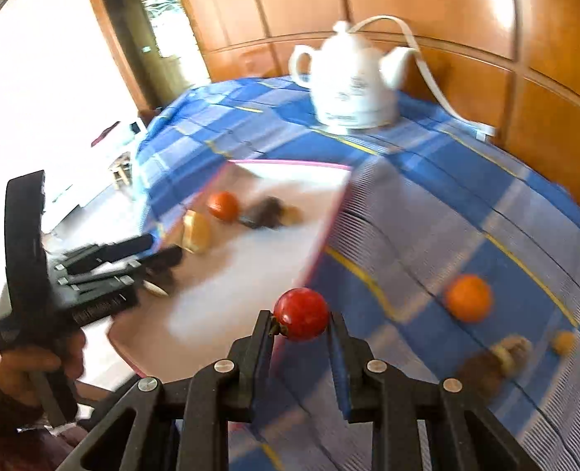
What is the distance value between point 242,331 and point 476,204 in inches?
11.95

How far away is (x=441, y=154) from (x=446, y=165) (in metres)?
0.028

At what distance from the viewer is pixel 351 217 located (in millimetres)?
269

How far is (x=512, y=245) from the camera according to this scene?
0.206m

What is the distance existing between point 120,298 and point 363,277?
0.187 meters

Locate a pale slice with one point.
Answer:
[507, 361]

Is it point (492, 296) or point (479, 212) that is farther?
point (479, 212)

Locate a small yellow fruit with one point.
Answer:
(563, 342)

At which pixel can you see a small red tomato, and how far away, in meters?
(302, 313), 0.106 meters

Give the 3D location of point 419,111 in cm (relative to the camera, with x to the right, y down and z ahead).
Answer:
(25.5, -25.3, 42.0)

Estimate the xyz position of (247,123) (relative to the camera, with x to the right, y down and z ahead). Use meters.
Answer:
(-0.090, -0.237, 0.495)

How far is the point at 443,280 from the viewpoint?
0.684ft

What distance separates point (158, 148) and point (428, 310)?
71.7 centimetres

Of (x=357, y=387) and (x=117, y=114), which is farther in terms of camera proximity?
(x=117, y=114)

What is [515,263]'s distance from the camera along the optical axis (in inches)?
7.57

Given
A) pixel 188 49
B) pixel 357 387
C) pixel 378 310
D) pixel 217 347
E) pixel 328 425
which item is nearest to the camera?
pixel 357 387

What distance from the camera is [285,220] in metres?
0.276

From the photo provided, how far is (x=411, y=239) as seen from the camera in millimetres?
245

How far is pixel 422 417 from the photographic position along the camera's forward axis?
5.8cm

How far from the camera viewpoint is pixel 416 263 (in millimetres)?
226
